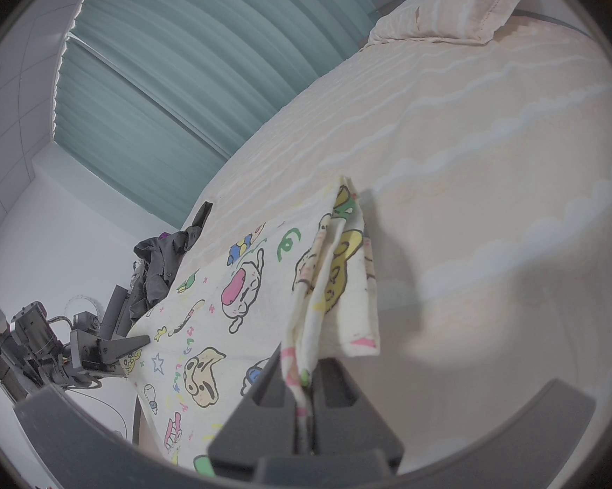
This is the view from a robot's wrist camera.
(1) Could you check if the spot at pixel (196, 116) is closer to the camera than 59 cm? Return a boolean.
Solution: False
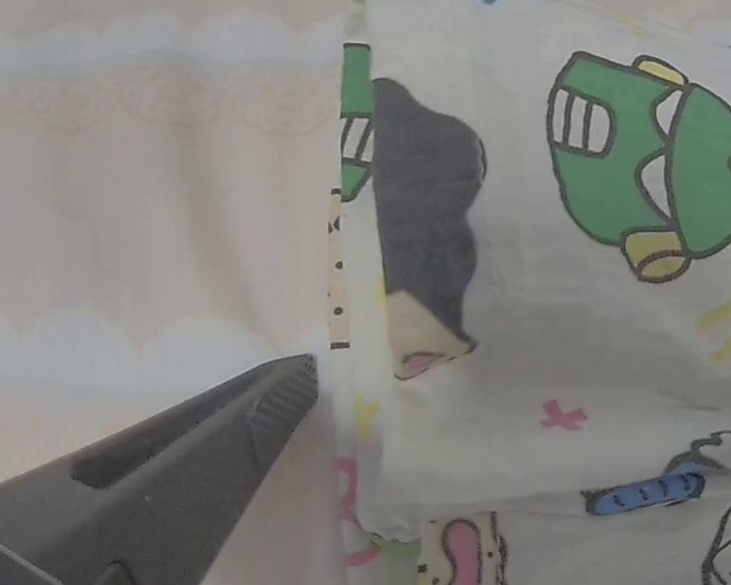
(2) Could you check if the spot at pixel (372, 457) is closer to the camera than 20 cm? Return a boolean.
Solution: True
